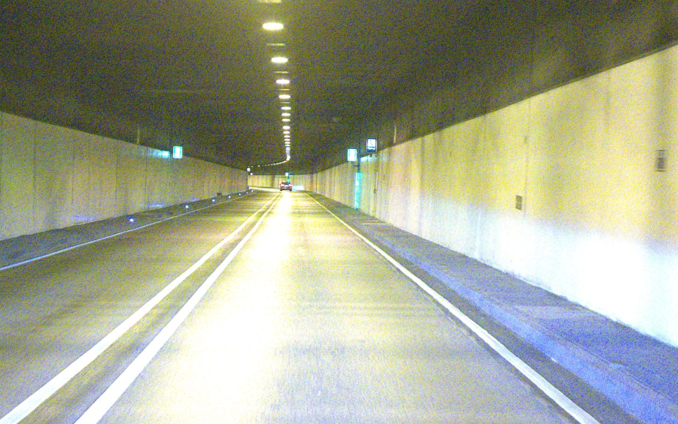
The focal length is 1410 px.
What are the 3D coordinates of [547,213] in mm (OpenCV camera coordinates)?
(2851, 19, 19250)

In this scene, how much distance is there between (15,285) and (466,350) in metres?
9.06

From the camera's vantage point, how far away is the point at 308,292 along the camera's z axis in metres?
19.2

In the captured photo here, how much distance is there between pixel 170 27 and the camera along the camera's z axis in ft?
104

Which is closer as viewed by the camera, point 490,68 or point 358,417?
point 358,417

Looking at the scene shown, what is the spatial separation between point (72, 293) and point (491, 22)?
11.1m

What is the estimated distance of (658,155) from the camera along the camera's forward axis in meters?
13.3

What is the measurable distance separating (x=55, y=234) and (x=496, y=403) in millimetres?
24240

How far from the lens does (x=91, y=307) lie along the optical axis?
16815mm

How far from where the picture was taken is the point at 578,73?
1749cm

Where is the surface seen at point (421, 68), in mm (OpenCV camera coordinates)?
(2432, -4206, 41613)

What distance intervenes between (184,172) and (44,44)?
3889cm

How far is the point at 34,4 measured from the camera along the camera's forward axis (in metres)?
27.5

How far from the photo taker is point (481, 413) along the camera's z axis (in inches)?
367

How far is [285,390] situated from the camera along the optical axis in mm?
10422

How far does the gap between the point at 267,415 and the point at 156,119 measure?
1954 inches

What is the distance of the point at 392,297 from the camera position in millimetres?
18443

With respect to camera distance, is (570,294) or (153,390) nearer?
(153,390)

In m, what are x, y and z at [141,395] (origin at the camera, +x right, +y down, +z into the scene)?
(-1.40, 1.29, 9.95)

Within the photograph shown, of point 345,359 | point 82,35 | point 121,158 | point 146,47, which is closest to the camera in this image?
point 345,359

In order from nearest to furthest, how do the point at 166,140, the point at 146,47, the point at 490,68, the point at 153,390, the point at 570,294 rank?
the point at 153,390 < the point at 570,294 < the point at 490,68 < the point at 146,47 < the point at 166,140

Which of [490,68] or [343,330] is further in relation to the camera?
[490,68]

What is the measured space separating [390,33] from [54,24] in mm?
7648
